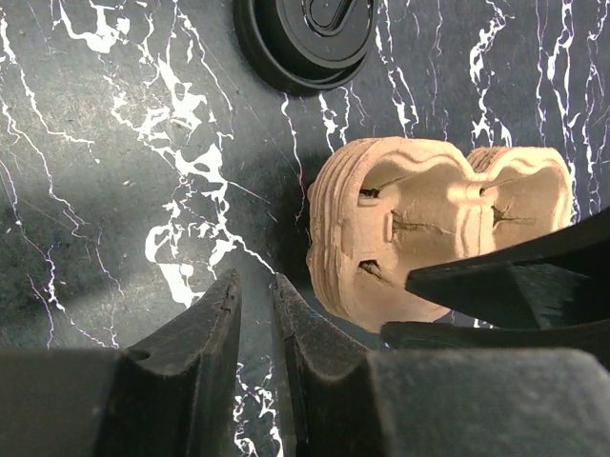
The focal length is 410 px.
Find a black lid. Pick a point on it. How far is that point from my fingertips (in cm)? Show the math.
Where the fingertips would meet: pixel (253, 281), depth: about 14.9 cm
Black lid: pixel (305, 37), depth: about 22.3 cm
Forward = object depth - fingertip depth = 22.3 - 14.9 = 7.4 cm
Right of the fingertips: about 2.7 cm
Down from the fingertips: about -12.4 cm
Distance = sqrt(forward^2 + right^2 + down^2) = sqrt(7.4^2 + 2.7^2 + (-12.4)^2) = 14.7 cm
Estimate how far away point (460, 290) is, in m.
0.191
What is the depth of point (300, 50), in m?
0.221
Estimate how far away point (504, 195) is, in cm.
31.9
